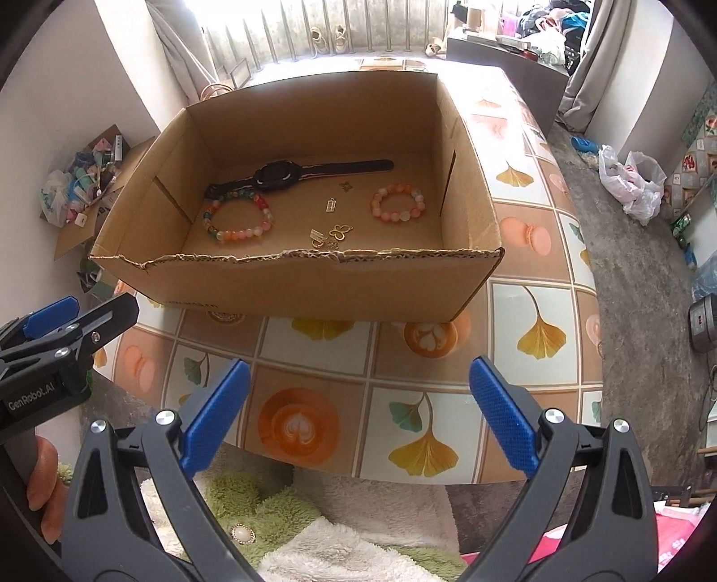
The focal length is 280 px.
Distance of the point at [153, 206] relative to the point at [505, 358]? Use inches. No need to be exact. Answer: The distance is about 14 in.
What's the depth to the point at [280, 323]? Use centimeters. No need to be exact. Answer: Its depth is about 22 cm.
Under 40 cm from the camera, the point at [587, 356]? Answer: Yes.
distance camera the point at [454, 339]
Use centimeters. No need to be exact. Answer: 20 cm or so.
